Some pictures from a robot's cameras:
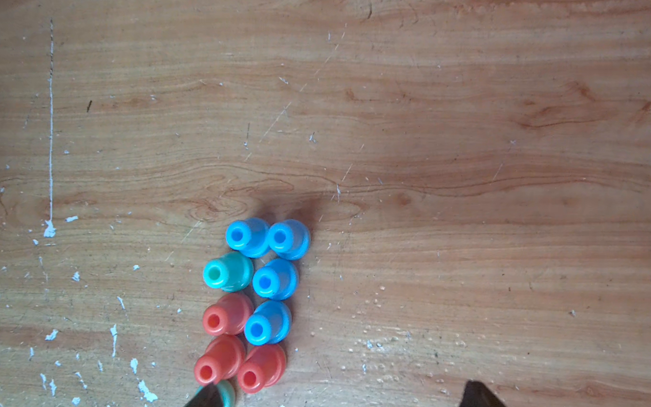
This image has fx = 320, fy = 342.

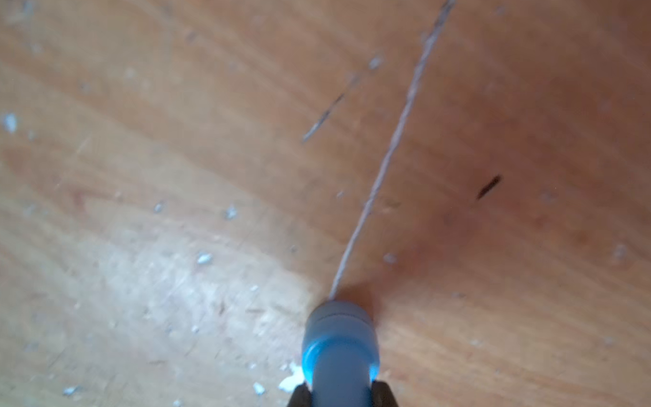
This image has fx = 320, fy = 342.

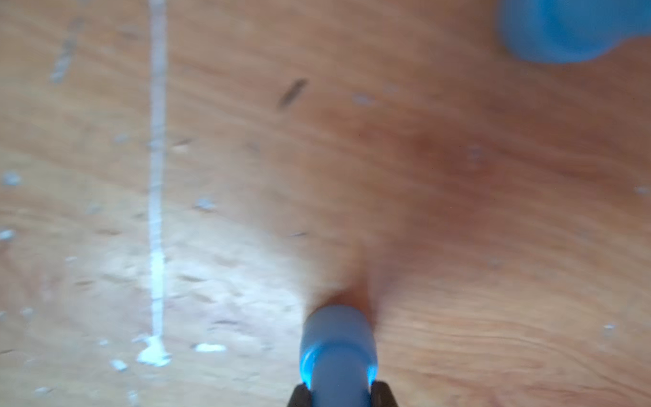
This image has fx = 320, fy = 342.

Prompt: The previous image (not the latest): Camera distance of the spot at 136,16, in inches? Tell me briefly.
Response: 3.6in or so.

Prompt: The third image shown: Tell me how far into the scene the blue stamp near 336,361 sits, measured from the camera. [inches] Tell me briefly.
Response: About 3.7in from the camera.

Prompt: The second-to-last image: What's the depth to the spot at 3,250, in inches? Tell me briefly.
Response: 4.3in or so.

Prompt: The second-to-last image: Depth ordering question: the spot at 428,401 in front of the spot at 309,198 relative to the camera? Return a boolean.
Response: False

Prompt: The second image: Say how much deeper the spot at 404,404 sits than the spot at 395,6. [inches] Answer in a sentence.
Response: That's about 1.5in.

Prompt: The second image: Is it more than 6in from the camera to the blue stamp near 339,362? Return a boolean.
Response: False

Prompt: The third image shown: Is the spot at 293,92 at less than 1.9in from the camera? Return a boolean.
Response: False

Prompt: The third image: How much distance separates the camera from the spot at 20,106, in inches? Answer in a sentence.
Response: I'd estimate 3.7in.

